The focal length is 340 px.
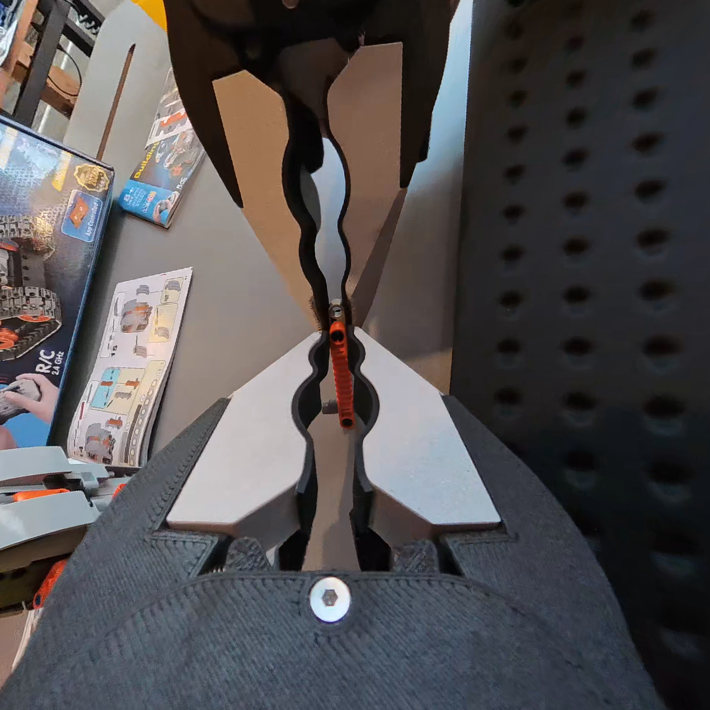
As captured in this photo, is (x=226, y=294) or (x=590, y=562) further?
(x=226, y=294)

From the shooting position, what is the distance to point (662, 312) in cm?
12.8

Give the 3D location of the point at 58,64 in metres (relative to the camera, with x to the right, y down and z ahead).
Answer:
(-2.004, -1.945, 2.249)

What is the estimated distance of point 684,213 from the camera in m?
0.133

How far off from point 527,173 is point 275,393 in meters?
0.155

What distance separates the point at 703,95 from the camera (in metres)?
0.141

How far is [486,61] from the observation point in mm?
190

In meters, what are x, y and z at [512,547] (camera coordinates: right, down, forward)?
(0.028, 0.034, 0.061)

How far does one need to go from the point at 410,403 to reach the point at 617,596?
0.097 metres

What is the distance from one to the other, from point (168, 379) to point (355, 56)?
10.15 inches

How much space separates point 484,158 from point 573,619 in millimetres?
188

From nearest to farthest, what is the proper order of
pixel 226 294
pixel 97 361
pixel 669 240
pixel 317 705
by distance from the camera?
pixel 317 705 < pixel 669 240 < pixel 226 294 < pixel 97 361

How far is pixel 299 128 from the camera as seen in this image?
127mm

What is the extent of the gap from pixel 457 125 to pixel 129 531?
0.251 metres

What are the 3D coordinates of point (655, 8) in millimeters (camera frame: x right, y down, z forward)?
(129, -150, 158)

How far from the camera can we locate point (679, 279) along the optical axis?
0.128 m

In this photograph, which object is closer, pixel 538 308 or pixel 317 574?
pixel 317 574

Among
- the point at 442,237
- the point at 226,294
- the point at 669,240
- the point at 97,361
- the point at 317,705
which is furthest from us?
the point at 97,361

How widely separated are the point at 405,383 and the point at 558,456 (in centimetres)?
7.3

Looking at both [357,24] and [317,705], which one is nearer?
[317,705]

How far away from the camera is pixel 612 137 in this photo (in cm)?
15.1

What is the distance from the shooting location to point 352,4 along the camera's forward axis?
105 millimetres

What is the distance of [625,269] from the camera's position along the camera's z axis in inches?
5.37
